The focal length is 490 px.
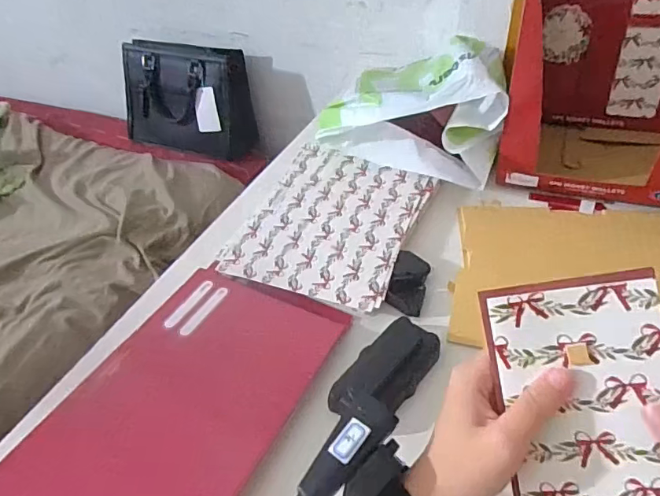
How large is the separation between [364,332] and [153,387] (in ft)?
0.626

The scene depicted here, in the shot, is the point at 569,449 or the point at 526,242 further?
the point at 526,242

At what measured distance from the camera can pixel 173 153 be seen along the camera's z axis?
99.6cm

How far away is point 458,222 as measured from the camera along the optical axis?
0.567 metres

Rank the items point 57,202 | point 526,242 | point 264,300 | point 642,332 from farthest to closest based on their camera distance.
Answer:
point 57,202 → point 526,242 → point 264,300 → point 642,332

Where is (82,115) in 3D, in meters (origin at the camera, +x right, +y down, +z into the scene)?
(-0.603, -0.325, 1.172)

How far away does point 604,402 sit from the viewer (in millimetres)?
267

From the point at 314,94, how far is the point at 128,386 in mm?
670

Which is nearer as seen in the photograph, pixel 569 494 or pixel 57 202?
pixel 569 494

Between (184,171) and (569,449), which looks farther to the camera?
(184,171)

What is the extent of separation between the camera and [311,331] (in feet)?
1.506

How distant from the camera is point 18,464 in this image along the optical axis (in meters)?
0.375

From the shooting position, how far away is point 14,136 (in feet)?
3.245

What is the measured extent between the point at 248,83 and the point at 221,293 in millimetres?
600

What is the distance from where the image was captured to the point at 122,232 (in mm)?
732

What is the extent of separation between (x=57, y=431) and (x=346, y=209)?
35.2 centimetres

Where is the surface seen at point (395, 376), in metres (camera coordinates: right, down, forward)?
(0.053, 0.104, 0.400)

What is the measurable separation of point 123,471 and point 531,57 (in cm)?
53.8

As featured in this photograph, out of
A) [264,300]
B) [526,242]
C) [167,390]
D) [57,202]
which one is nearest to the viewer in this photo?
[167,390]

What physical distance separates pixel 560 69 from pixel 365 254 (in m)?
0.439

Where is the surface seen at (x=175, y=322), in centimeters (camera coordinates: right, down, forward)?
(-14.9, 7.1, 46.7)

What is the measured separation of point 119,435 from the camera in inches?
15.55

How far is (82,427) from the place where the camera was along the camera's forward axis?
0.394 m
